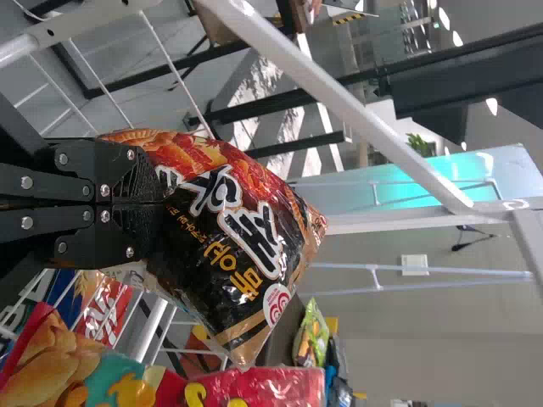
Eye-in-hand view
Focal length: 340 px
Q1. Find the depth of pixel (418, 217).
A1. Roughly 31.7 cm

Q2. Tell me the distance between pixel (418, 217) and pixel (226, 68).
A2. Roughly 256.9 cm

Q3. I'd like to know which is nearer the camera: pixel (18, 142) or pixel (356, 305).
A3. Pixel (18, 142)

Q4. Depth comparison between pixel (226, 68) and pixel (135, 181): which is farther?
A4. Pixel (226, 68)

